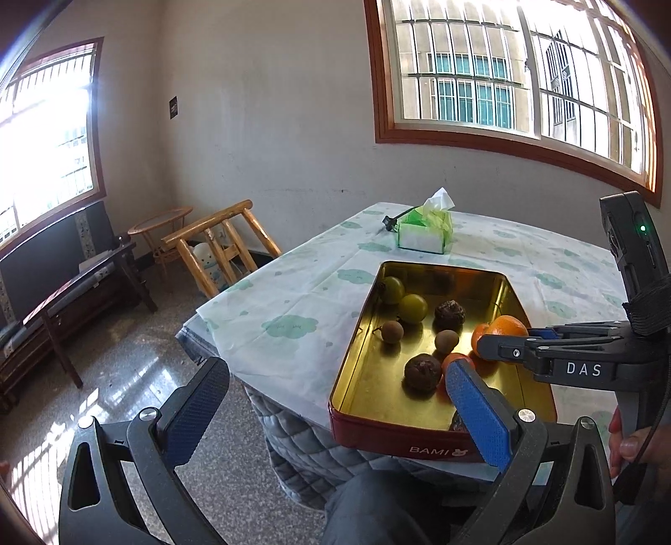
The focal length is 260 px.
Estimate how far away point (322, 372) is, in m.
0.247
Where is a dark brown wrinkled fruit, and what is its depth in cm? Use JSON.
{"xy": [422, 373], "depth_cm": 21.2}
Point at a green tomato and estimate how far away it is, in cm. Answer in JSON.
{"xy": [413, 307], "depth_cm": 28.7}
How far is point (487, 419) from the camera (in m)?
0.068
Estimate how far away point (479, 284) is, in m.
0.315
